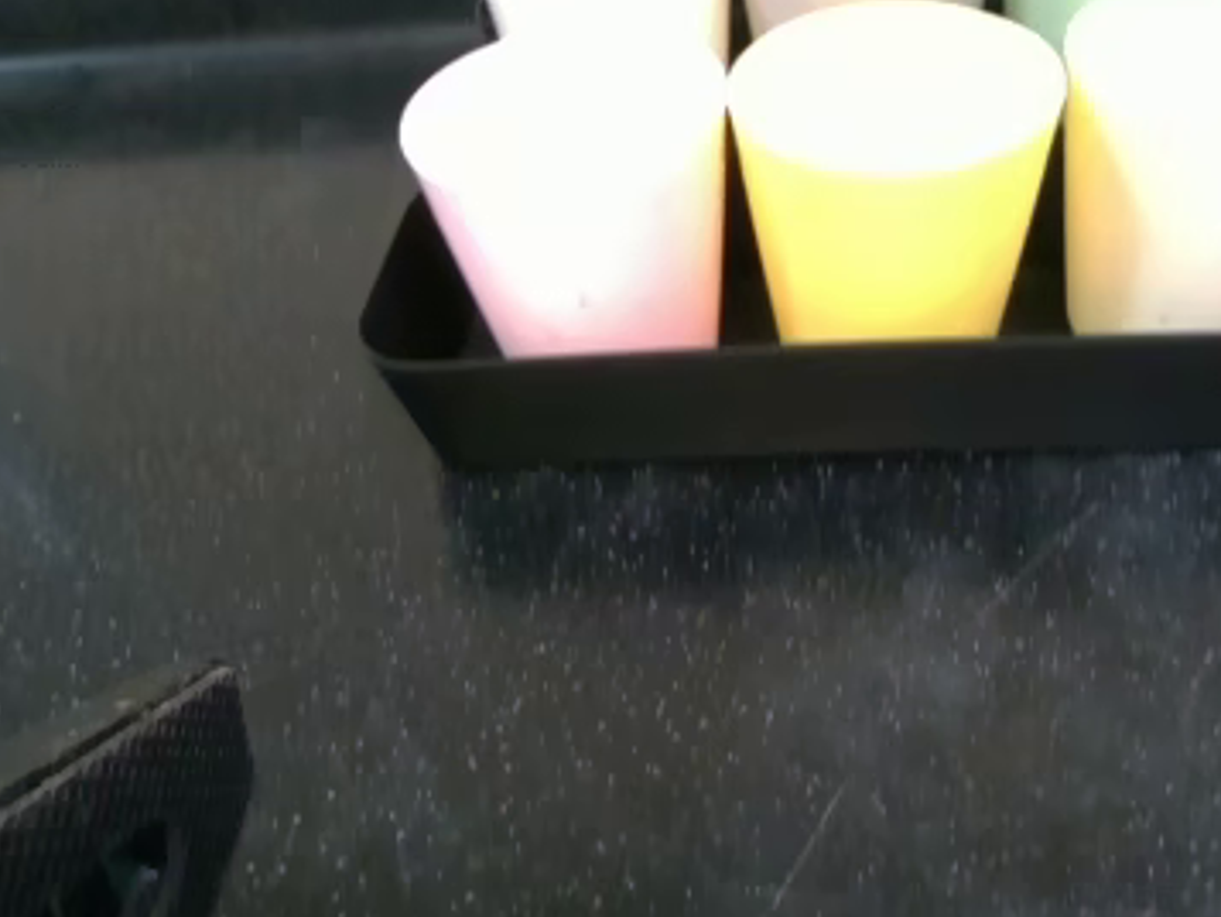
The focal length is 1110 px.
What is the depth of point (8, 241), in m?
0.40
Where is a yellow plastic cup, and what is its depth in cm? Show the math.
Location: (894, 94)
Edge pixels: (897, 1), (897, 337)
Size in the image = 337 - 1 = 336 px
Real size: about 8.6 cm
Depth = focal length * real size / size in the image = 1110 * 8.6 / 336 = 28.4 cm
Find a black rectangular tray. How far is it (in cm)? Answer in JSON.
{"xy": [1038, 388], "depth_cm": 26.2}
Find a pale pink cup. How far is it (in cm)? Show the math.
Location: (559, 135)
Edge pixels: (562, 39), (562, 354)
Size in the image = 354 - 39 = 315 px
Real size: about 8.1 cm
Depth = focal length * real size / size in the image = 1110 * 8.1 / 315 = 28.5 cm
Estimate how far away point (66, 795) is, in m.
0.08
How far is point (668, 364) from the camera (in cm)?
26.0
